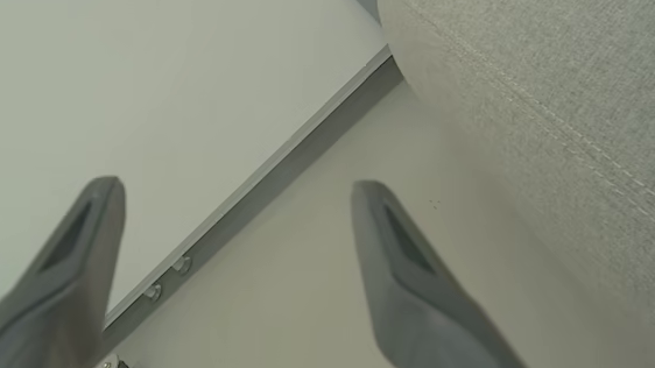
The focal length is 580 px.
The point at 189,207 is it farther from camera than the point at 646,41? Yes
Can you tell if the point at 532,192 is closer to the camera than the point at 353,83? Yes
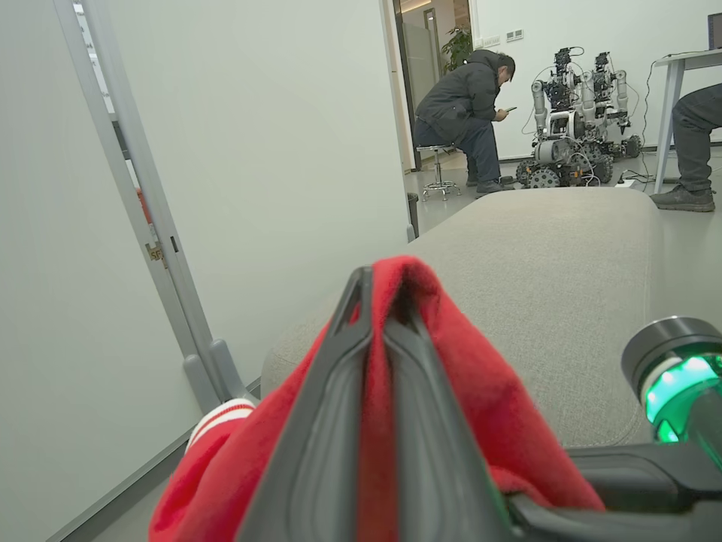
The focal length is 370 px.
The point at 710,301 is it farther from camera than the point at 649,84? No
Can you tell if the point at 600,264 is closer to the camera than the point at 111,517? Yes
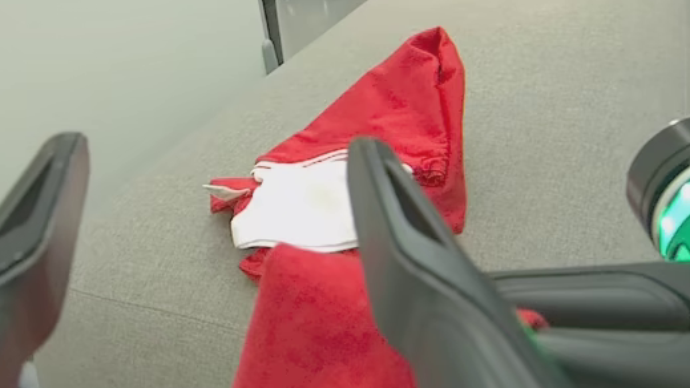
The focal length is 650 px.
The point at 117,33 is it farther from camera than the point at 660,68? Yes
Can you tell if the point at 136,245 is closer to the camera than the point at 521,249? No
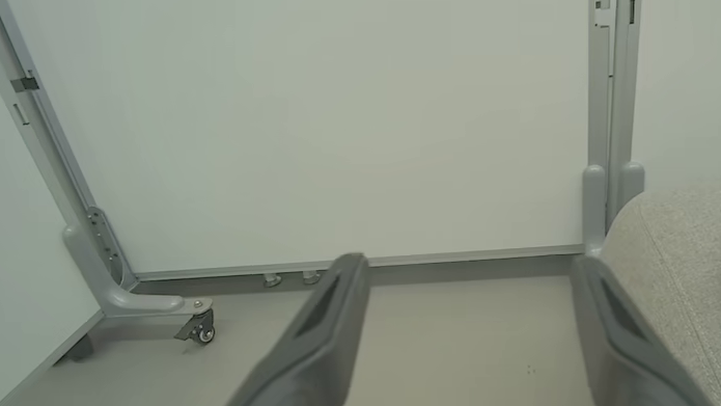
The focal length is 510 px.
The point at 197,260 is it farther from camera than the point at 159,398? Yes
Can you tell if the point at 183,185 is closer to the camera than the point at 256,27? No
